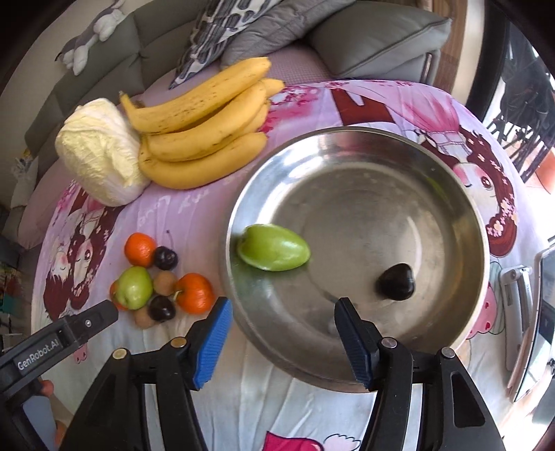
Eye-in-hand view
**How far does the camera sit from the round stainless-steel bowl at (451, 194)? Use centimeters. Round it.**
Around 15 centimeters.

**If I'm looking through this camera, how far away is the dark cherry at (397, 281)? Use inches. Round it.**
I'd estimate 5 inches.

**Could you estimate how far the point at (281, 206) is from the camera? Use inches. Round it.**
Maybe 8 inches.

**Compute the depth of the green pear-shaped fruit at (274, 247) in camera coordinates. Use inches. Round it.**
The depth is 6 inches.

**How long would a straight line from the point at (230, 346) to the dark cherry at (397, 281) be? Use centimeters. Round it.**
Estimated: 14 centimeters.

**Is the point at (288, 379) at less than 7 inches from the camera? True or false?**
True.

